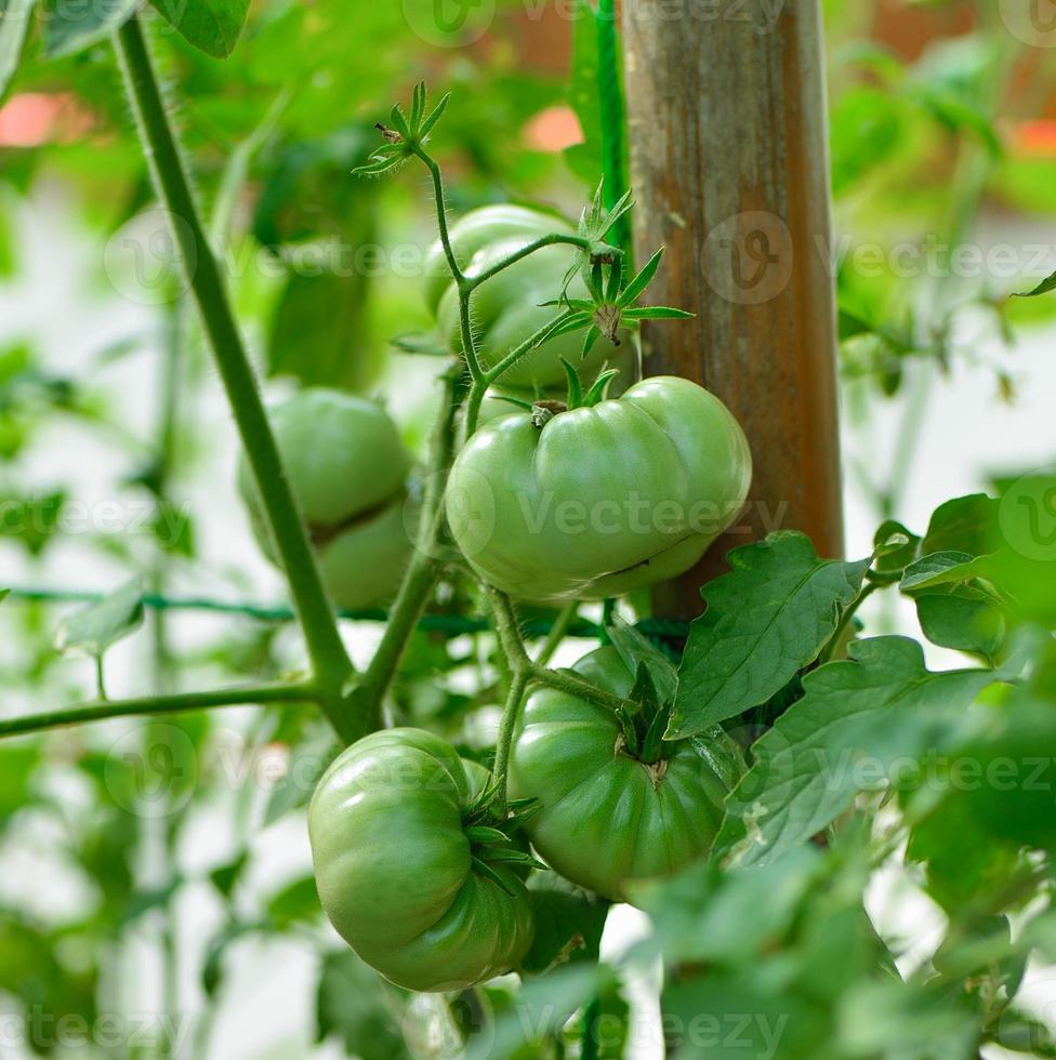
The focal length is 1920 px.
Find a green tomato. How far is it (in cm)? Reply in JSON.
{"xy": [601, 493], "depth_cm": 50.6}
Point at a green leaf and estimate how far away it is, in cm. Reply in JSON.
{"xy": [842, 743], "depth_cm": 45.6}
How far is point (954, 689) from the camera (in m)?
0.46
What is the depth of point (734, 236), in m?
0.59
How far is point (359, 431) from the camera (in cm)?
69.0
